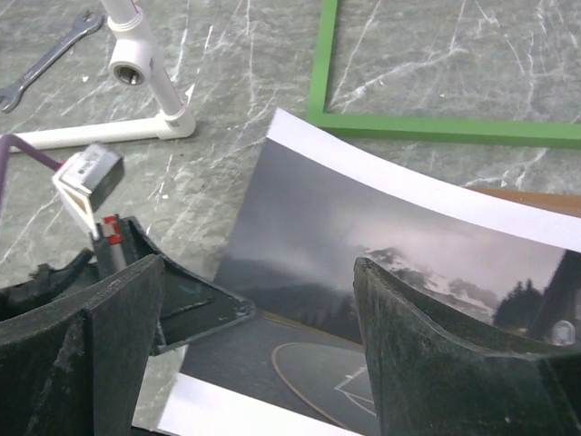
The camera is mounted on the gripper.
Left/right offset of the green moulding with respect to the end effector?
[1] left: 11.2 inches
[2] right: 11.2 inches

[2] right: 11.2 inches

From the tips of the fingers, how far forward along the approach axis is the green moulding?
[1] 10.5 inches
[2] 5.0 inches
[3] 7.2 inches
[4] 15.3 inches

[1] 10.5 inches

